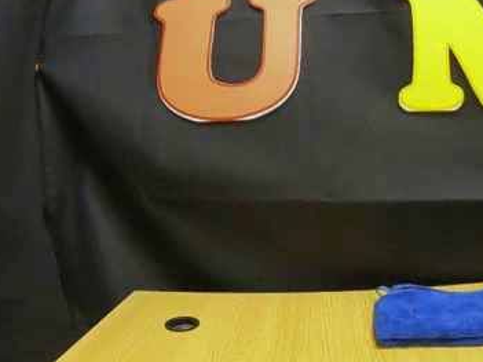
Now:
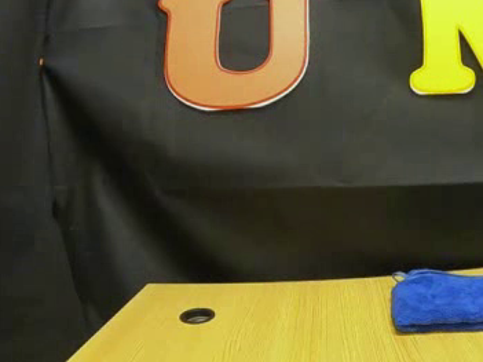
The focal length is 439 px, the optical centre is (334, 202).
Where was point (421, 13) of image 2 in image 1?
[413, 29]
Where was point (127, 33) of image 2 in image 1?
[122, 41]
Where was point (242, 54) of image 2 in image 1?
[235, 66]
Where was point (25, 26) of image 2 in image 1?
[22, 31]
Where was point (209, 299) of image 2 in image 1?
[194, 307]
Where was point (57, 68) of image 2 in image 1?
[51, 73]
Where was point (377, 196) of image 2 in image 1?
[363, 210]
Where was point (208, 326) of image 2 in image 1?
[192, 334]
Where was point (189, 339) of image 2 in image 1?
[173, 346]
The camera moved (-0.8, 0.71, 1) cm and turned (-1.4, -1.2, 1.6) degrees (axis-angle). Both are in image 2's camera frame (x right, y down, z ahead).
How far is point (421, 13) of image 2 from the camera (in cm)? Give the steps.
Same point in image 1: (413, 29)
Lens distortion: too large to triangulate
Depth by eye ≈ 66.7 cm
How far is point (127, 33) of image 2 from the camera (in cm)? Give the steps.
Same point in image 1: (122, 41)
Lens distortion: too large to triangulate
Depth by eye ≈ 70.3 cm
